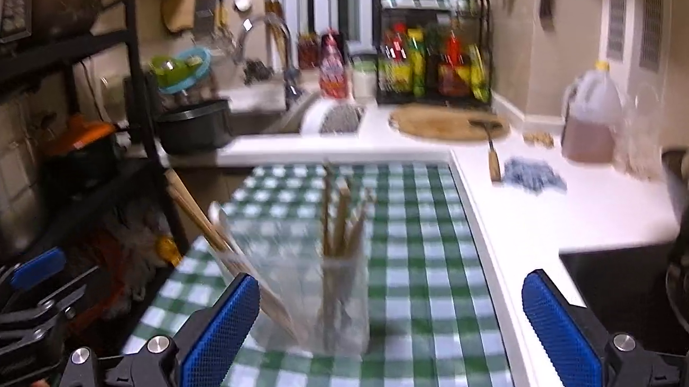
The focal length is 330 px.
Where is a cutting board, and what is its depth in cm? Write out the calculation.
Location: (414, 120)
Endpoints: (389, 118), (509, 130)
Apparent span = √((509 - 389)² + (130 - 118)²) = 121 px
Actual span ≈ 34.0 cm
Depth = focal length · actual span / apparent span = 330 · 34.0 / 121 = 92.7 cm
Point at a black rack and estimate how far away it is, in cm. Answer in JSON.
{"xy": [405, 8], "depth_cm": 100.9}
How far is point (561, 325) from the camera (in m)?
0.080
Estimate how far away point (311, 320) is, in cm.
30.8
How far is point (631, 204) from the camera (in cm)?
51.5
